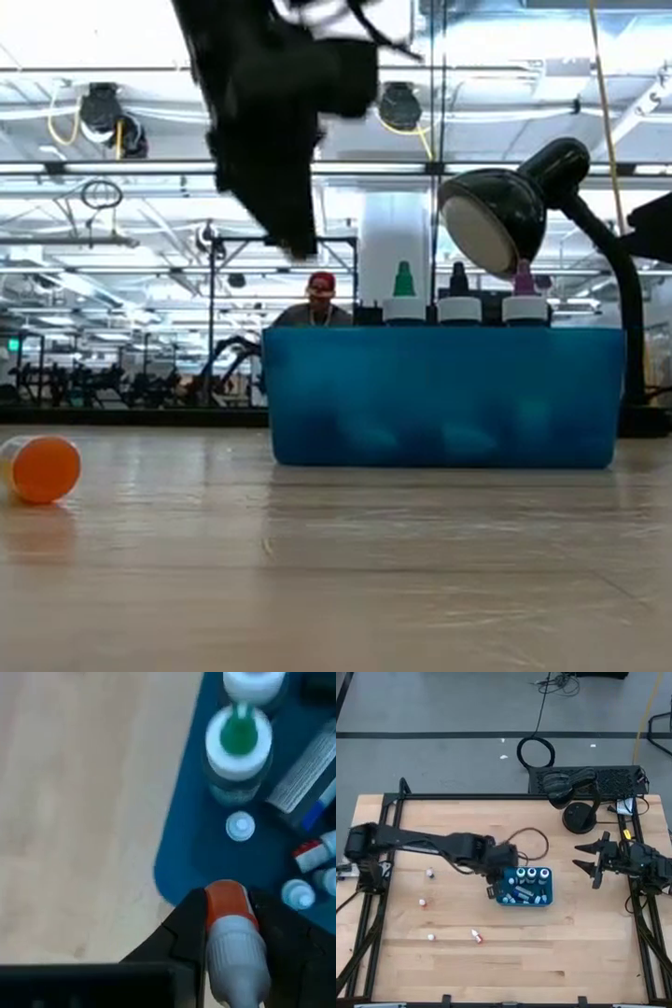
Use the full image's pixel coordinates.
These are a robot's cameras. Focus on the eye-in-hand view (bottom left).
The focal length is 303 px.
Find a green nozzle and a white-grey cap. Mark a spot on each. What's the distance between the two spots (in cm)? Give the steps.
Green nozzle: pixel (238, 740), depth: about 13.6 cm
White-grey cap: pixel (230, 929), depth: about 7.4 cm
Offset in the image plane: about 6.8 cm
Depth offset = 13.6 - 7.4 = 6.2 cm
Distance = sqrt(offset in the image plane^2 + depth offset^2) = sqrt(6.8^2 + 6.2^2) = 9.2 cm
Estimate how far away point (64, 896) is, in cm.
24.6
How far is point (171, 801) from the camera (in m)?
0.24
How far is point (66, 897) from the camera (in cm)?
24.6
